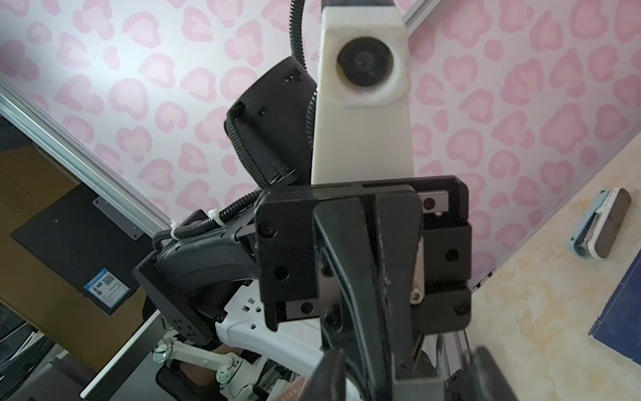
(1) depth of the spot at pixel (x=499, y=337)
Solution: 53.4 cm
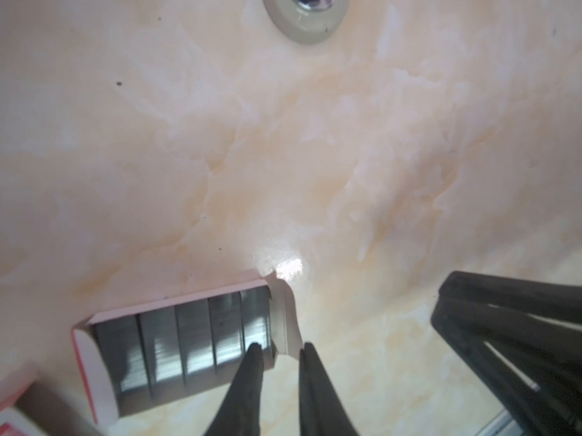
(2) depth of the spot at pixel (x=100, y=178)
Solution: 8.5 cm
